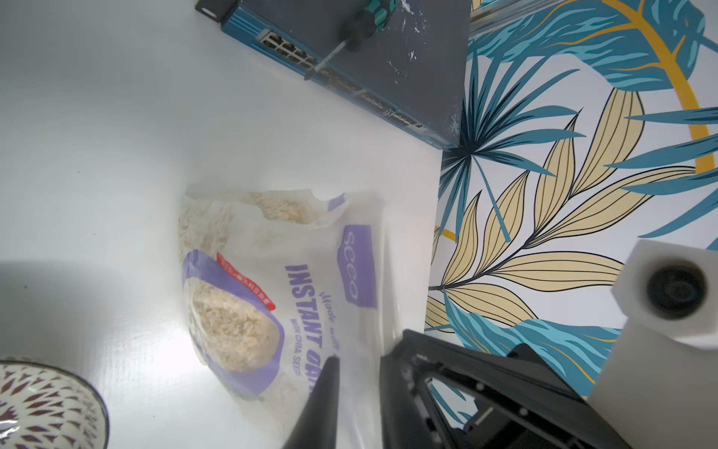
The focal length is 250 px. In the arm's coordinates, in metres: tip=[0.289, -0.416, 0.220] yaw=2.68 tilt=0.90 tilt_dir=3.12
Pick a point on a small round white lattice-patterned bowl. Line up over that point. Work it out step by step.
Small round white lattice-patterned bowl: pixel (63, 407)
Where the gripper would land: (350, 361)
Error right in the image ≈ -0.080 m
Error up in the image ≈ -0.061 m
Image right, in the arm's axes = (cos(yaw), sin(yaw)) = (cos(2.68), sin(2.68)) = (-0.895, 0.445)
Image up, in the arm's axes = (-sin(yaw), cos(yaw)) = (-0.445, -0.895)
Move = error right × image right + error up × image up = -0.080 × (-0.895, 0.445) + (-0.061) × (-0.445, -0.895) = (0.099, 0.019) m
New position = tip + move = (0.289, -0.416) + (0.099, 0.019) = (0.388, -0.397) m
Distance to move = √(0.099² + 0.019²) = 0.101 m
Lined up to begin with (within 0.02 m)? 0.101 ≥ 0.02, so no
